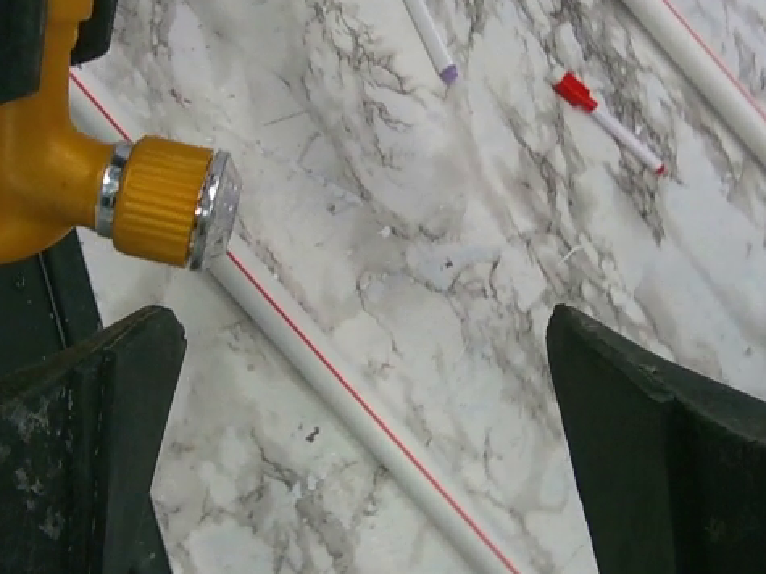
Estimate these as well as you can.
After mirroring the image top-to-bottom, which would appear higher, the purple-capped pen seen at (416, 2) or the white pipe seen at (349, 407)?
(a) the purple-capped pen
(b) the white pipe
(b) the white pipe
If the items were listed from top to bottom as they appear in the image, would the purple-capped pen seen at (416, 2) come after the white pipe seen at (349, 407)?
(a) yes
(b) no
(b) no
